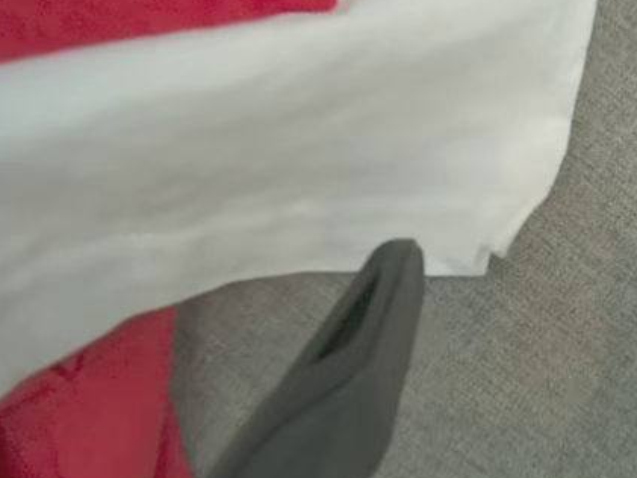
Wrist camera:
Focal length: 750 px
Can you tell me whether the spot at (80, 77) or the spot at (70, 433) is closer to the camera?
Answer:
spot at (80, 77)
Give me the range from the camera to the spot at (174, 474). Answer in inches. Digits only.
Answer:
6.9
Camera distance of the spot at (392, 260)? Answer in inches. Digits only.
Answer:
4.0
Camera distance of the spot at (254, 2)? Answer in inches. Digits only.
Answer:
6.5
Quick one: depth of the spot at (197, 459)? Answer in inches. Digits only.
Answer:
7.0
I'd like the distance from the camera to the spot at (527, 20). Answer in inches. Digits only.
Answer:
5.0
